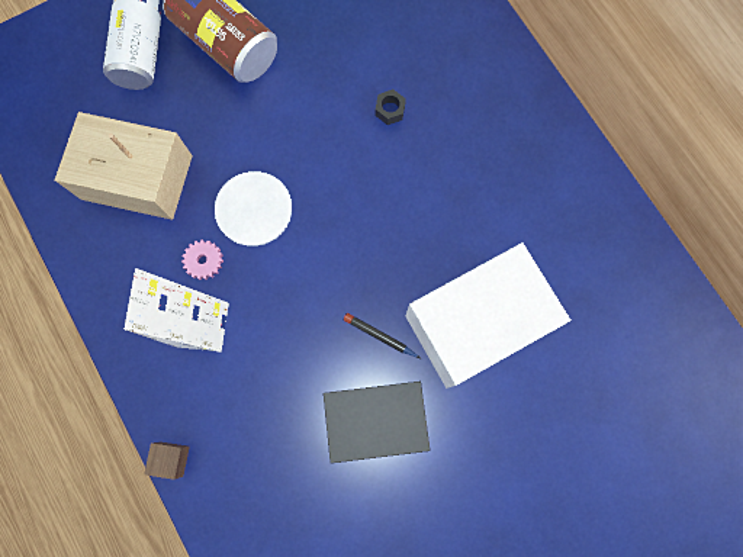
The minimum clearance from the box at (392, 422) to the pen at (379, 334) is 1.0 inches.
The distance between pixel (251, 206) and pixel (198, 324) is 5.9 inches.
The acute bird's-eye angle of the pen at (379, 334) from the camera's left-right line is 29 deg.
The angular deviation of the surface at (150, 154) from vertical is 90 deg.
